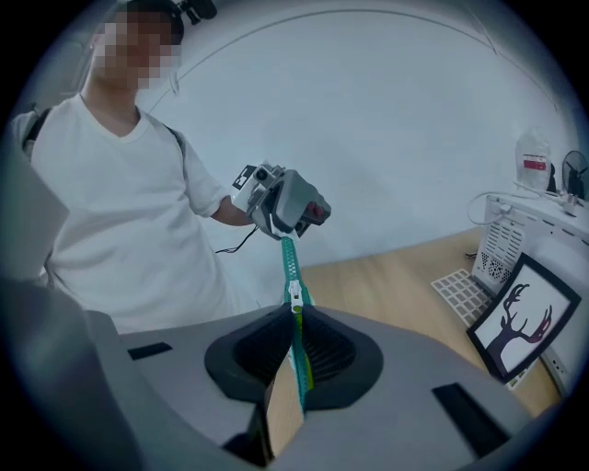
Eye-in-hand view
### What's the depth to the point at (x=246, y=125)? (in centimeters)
About 55.5 cm.

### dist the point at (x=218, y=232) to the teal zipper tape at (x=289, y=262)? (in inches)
About 32.5 in.

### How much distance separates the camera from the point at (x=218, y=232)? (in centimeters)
About 79.2 cm.

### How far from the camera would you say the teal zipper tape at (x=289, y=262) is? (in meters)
About 0.119 m.

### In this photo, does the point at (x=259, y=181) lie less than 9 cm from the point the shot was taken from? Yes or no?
No.

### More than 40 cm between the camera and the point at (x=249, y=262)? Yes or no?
Yes.

